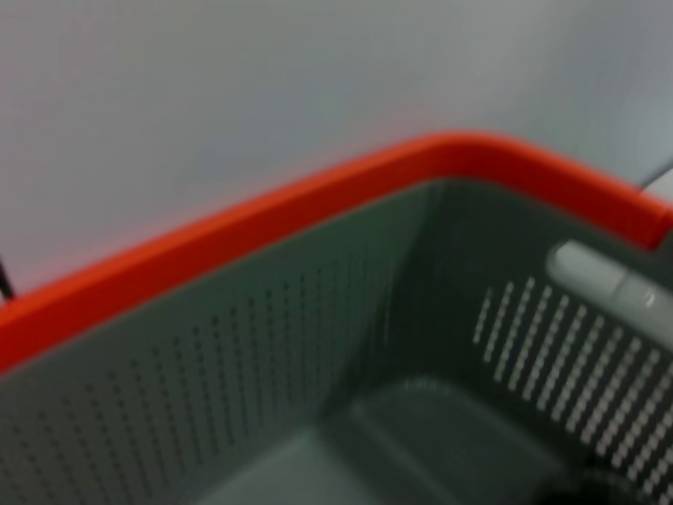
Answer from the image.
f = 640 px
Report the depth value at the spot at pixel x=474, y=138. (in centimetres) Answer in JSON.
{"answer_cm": 33.0}
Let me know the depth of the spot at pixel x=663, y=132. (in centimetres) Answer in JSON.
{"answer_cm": 59.9}
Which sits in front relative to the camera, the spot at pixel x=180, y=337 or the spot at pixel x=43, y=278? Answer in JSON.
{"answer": "spot at pixel x=43, y=278"}
